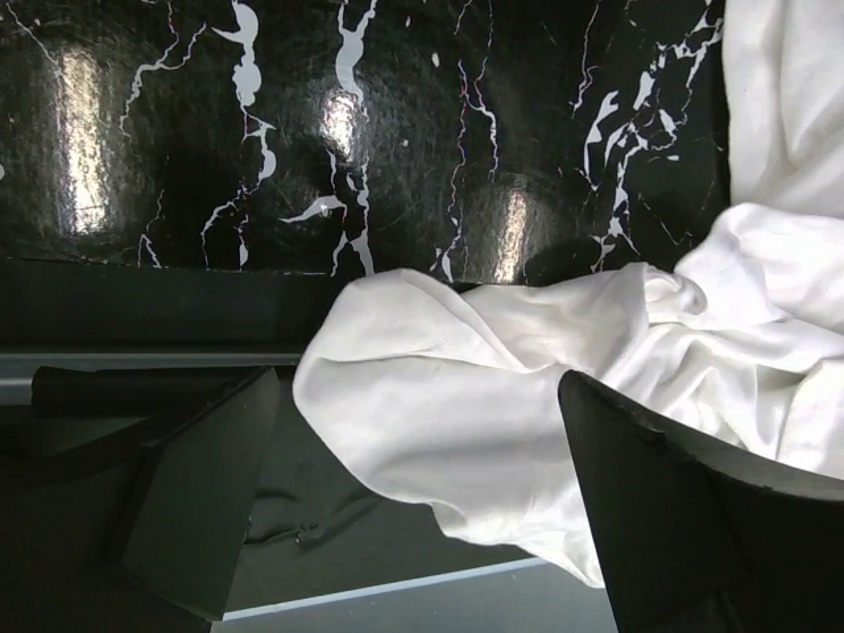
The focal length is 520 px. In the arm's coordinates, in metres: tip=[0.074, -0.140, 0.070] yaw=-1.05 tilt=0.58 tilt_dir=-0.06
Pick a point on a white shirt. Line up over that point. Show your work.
White shirt: at (449, 422)
Spot straight below the gripper: (369, 318)
Offset right in the picture ≈ 0.038 m
Offset up in the picture ≈ -0.059 m
Picture right, in the arm's axes = (cos(yaw), sin(yaw)) = (cos(-1.05), sin(-1.05)) = (0.498, -0.867)
Picture up, in the arm's axes = (-sin(yaw), cos(yaw)) = (0.867, 0.498)
Move = offset right × picture right + offset up × picture up = 0.038 × (0.498, -0.867) + (-0.059) × (0.867, 0.498) = (-0.032, -0.062) m
New position = tip + move = (0.074, -0.140) + (-0.032, -0.062) = (0.042, -0.202) m
Length of the move = √((-0.032)² + (-0.062)²) = 0.070 m
Lined up already (within 0.02 m)? 0.070 ≥ 0.02, so no
